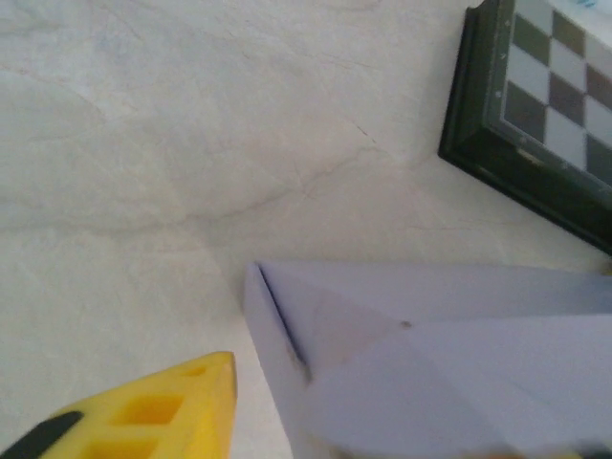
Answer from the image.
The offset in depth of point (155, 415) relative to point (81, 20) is -0.139 meters.
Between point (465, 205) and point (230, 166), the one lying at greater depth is point (465, 205).
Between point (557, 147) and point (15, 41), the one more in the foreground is point (15, 41).
